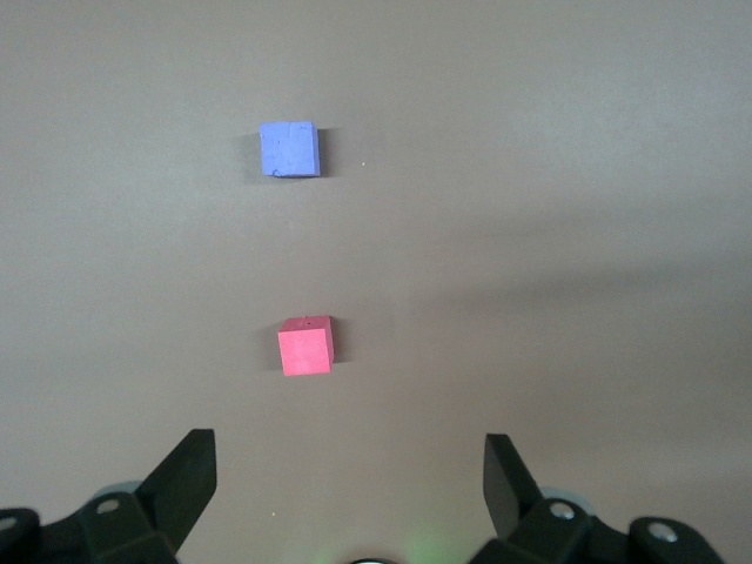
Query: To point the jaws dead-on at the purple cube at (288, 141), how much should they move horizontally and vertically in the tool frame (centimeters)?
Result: Left: 9.5 centimetres; up: 19.7 centimetres.
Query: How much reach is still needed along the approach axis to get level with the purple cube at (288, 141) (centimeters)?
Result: About 37.7 centimetres.
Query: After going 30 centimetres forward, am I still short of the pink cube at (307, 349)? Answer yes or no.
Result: Yes.
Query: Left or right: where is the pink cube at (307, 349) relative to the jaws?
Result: Left.
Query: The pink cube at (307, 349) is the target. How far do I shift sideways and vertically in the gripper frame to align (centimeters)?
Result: Left: 8.2 centimetres; down: 5.2 centimetres.
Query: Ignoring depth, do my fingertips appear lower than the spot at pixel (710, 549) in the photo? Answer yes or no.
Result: No.
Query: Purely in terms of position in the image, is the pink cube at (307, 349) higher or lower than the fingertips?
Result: Higher.
